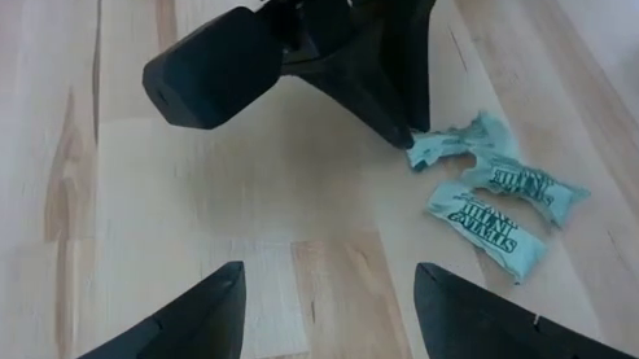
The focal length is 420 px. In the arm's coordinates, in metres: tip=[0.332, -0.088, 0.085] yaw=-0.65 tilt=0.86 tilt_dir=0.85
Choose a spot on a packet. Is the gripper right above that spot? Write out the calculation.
Packet: pixel (516, 249)
Where the gripper would land: (304, 342)
Error right in the picture ≈ 0.096 m
Error up in the picture ≈ 0.040 m
Picture right, in the arm's axes = (cos(yaw), sin(yaw)) = (cos(-0.65), sin(-0.65)) = (0.796, -0.605)
Picture up, in the arm's axes = (-sin(yaw), cos(yaw)) = (0.605, 0.796)
Move = error right * picture right + error up * picture up = 0.096 * (0.796, -0.605) + 0.040 * (0.605, 0.796) = (0.101, -0.026) m
Goal = tip + move = (0.332, -0.088) + (0.101, -0.026) = (0.433, -0.114) m
Length of the move = sqrt(0.101^2 + (-0.026)^2) = 0.104 m
Lined up (within 0.02 m)? 0.104 >= 0.02, so no
